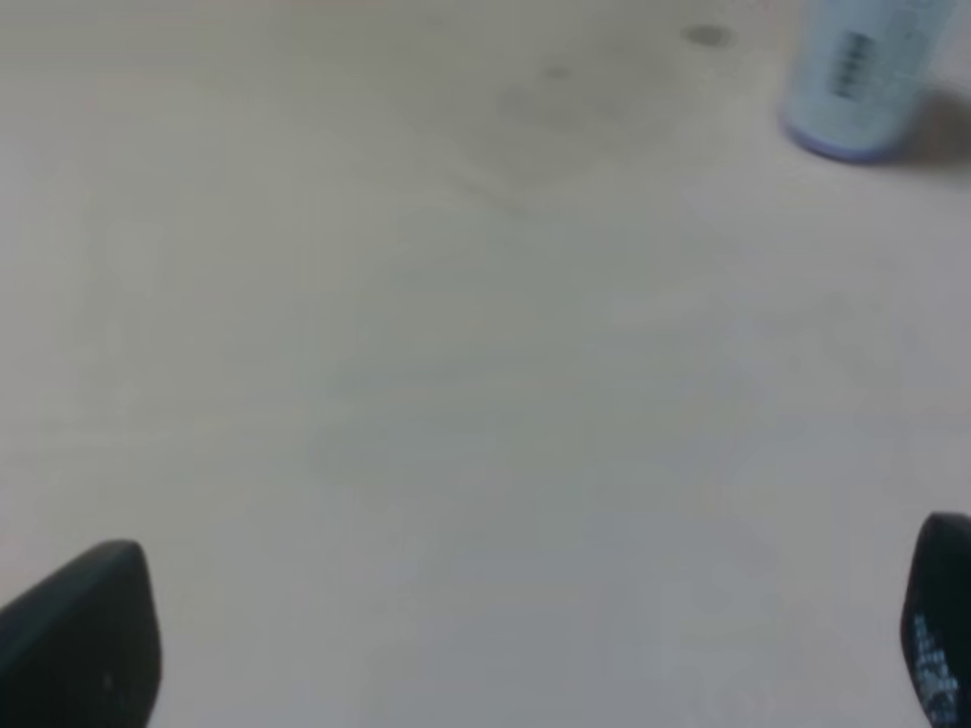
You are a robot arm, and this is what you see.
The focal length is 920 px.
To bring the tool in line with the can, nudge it right.
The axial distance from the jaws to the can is 350mm.
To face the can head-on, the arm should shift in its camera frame up.
